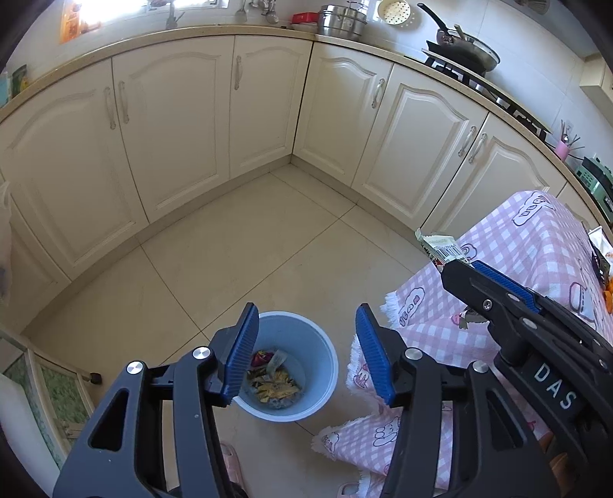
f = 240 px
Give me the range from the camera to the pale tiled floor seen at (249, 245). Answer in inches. about 36.6 in
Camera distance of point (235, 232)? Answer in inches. about 37.7 in
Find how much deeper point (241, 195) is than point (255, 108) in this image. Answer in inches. about 9.6 in
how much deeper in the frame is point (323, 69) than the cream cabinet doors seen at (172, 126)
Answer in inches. about 8.9 in
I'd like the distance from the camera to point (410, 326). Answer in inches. about 10.9 in
